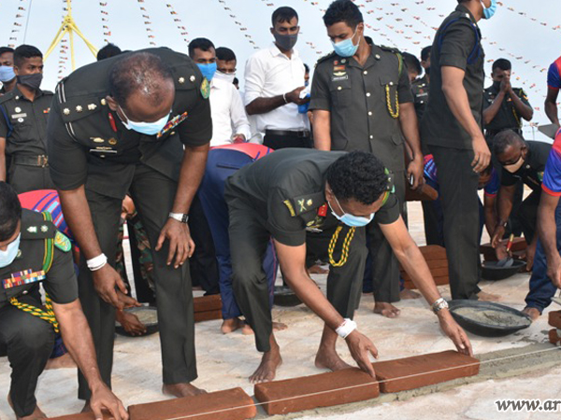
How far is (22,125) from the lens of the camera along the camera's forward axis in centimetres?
527

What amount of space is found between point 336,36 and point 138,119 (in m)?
2.13

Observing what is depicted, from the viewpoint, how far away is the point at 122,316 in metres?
4.26

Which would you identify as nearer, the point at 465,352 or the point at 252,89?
the point at 465,352

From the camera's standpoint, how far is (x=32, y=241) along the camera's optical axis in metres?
2.87

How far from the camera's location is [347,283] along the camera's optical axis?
3.52 metres

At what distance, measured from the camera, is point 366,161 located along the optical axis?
2.88 m

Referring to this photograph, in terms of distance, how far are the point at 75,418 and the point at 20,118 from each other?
3244 mm

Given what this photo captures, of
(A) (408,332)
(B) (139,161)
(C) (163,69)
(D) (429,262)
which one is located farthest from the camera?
(D) (429,262)

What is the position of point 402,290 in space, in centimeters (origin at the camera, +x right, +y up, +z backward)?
(93, -62, -513)

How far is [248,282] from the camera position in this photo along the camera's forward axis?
344 cm

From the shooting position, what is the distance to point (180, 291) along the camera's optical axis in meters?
3.27

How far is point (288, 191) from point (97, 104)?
92 centimetres

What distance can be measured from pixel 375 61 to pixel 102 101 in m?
2.28

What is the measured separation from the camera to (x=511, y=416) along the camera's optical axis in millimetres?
2756

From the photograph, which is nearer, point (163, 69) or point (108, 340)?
point (163, 69)

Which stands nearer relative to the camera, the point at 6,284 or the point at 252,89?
the point at 6,284

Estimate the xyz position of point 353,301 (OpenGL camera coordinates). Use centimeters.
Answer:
(38, -48, -352)

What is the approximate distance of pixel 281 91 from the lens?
572cm

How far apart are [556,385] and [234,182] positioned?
1.90 meters

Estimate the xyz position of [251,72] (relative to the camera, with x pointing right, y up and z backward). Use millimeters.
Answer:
(-243, 1176, -5743)

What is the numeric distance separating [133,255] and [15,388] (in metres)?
2.01

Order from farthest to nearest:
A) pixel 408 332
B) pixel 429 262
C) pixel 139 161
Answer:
pixel 429 262 → pixel 408 332 → pixel 139 161
